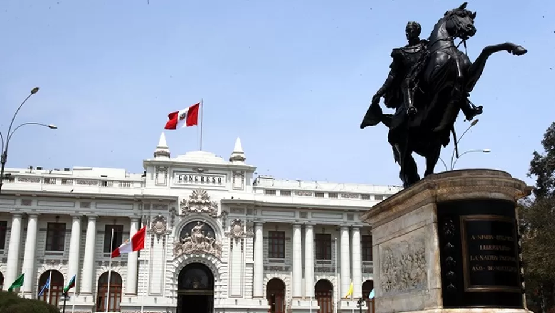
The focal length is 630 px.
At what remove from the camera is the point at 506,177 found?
7.93m

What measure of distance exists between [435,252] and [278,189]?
44554 mm

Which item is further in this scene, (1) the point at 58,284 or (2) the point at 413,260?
(1) the point at 58,284

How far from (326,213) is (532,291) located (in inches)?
711

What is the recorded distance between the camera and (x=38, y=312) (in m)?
22.5

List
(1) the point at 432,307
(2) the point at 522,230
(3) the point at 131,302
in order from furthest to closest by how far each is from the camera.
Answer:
1. (3) the point at 131,302
2. (2) the point at 522,230
3. (1) the point at 432,307

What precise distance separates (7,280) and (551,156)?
38678mm

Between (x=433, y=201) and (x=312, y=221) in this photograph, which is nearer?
(x=433, y=201)

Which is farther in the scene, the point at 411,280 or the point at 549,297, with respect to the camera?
the point at 549,297

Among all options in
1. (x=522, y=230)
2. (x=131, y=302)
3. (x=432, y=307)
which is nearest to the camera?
(x=432, y=307)

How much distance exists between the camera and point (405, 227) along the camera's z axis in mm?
8758

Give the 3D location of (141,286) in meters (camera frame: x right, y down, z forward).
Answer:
(-10.20, 9.71, 47.41)

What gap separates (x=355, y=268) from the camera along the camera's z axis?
5169cm

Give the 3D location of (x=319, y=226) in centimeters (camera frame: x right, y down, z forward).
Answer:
(353, 579, 5284)

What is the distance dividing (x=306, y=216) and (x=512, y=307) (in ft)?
146

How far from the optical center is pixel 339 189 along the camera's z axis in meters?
53.9

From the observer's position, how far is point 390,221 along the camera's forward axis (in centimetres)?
932

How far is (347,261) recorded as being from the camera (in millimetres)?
51969

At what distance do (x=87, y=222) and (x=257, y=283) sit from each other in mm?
14090

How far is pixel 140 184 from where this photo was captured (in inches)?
1982

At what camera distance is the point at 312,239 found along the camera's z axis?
5175cm

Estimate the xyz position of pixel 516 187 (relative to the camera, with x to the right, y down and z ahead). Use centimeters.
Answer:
(301, 39, 800)

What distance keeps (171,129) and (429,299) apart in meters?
42.1
